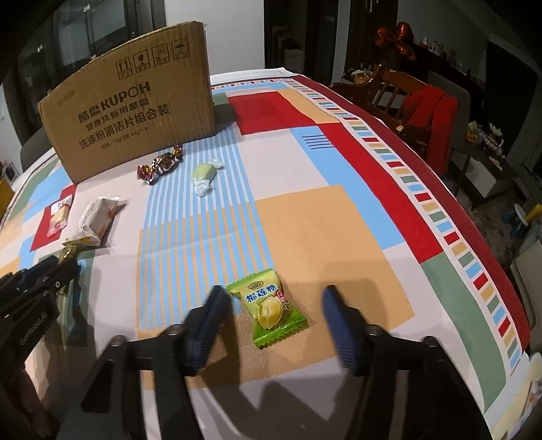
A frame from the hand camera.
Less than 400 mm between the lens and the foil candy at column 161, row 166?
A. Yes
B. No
A
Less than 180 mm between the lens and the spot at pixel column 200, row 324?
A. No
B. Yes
B
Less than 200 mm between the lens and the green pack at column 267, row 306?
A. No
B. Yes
B
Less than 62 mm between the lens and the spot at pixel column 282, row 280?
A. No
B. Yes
A
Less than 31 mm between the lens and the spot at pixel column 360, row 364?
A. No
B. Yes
A
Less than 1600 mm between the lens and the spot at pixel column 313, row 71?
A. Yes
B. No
B
